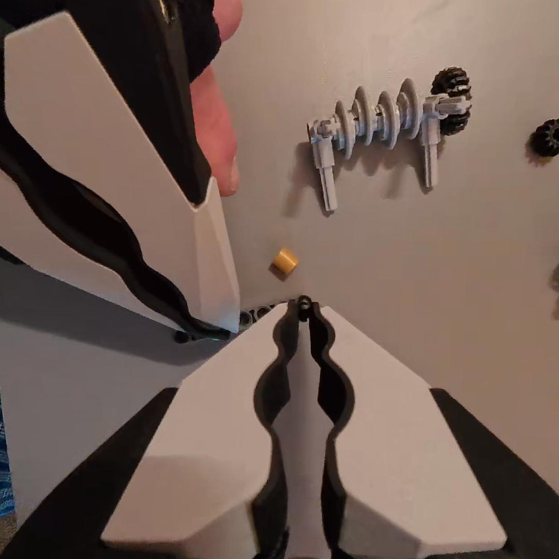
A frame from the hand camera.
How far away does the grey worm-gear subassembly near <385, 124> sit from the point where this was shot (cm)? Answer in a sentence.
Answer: The estimated depth of the grey worm-gear subassembly near <385, 124> from the camera is 15.6 cm.
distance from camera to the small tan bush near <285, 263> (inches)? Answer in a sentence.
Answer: Along the camera's viewing axis, the small tan bush near <285, 263> is 6.4 in out.
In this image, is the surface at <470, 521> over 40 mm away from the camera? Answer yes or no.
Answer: Yes.
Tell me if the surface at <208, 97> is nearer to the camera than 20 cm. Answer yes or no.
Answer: Yes.
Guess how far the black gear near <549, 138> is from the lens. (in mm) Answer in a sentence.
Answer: The black gear near <549, 138> appears at a camera distance of 164 mm.
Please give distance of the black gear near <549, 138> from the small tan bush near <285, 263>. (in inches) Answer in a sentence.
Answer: The small tan bush near <285, 263> lies at a distance from the black gear near <549, 138> of about 4.4 in.
